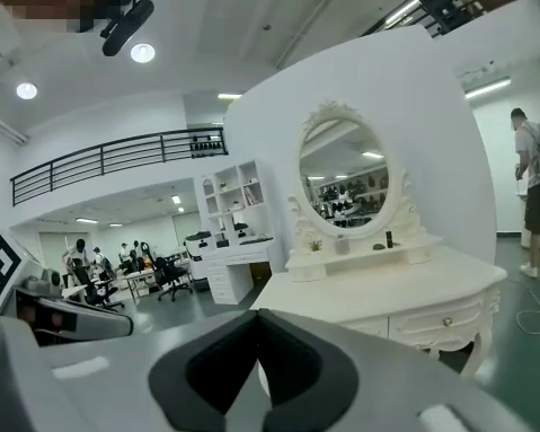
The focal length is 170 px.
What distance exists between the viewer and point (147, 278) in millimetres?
3152

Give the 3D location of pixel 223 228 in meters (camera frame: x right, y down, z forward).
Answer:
(-0.737, 0.196, 2.646)

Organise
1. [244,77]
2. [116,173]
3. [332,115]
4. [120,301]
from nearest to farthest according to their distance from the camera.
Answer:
[332,115]
[120,301]
[116,173]
[244,77]

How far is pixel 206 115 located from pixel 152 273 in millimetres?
4141

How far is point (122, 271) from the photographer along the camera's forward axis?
3.236m

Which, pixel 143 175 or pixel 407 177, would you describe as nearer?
pixel 407 177

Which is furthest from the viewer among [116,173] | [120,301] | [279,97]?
[116,173]

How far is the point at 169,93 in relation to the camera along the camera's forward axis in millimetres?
3395

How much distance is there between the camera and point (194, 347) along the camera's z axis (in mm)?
54

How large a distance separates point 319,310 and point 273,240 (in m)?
1.773

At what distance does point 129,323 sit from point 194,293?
3.167 metres

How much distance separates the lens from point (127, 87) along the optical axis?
2630mm

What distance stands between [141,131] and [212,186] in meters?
2.745

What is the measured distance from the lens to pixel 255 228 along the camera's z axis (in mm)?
3176

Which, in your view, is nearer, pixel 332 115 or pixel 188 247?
pixel 332 115

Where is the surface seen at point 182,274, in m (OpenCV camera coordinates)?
(-1.652, 1.102, 2.858)

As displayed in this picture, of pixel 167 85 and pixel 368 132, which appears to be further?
pixel 167 85

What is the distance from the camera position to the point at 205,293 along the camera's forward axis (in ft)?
8.754

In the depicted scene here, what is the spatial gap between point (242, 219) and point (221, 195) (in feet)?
3.492

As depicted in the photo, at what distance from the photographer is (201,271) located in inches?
109.74

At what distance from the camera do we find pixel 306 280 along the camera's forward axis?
75.6cm

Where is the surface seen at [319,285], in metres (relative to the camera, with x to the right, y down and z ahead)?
(0.218, 0.300, 0.693)

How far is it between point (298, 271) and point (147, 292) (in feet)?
13.306
